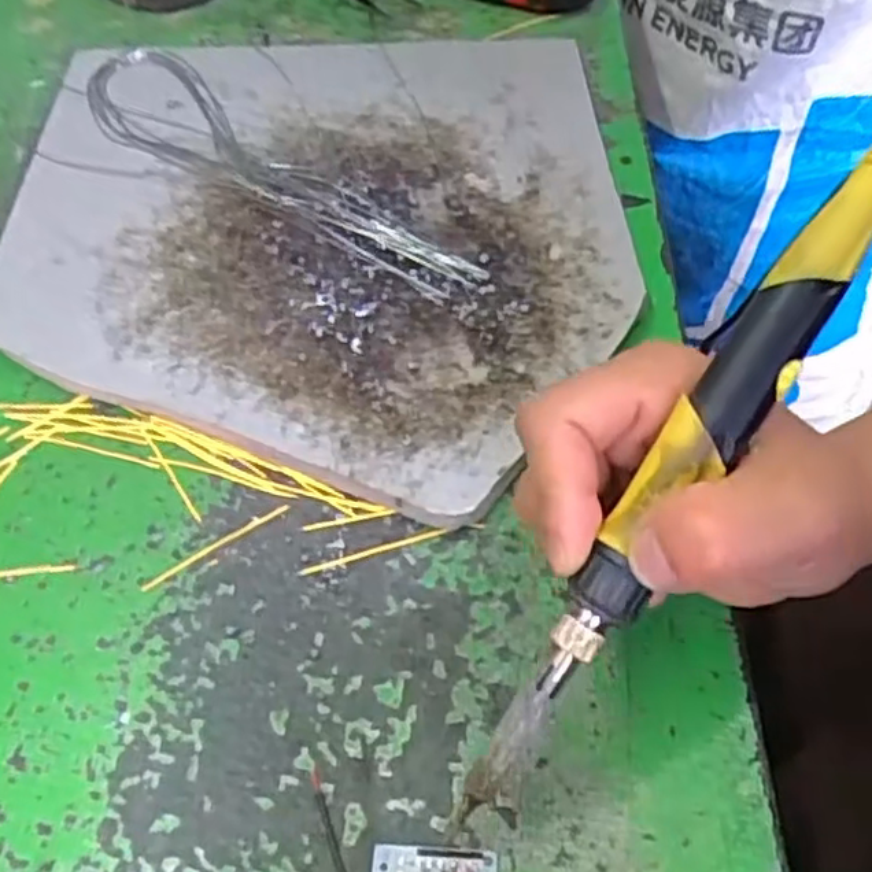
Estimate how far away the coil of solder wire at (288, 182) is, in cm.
37.8
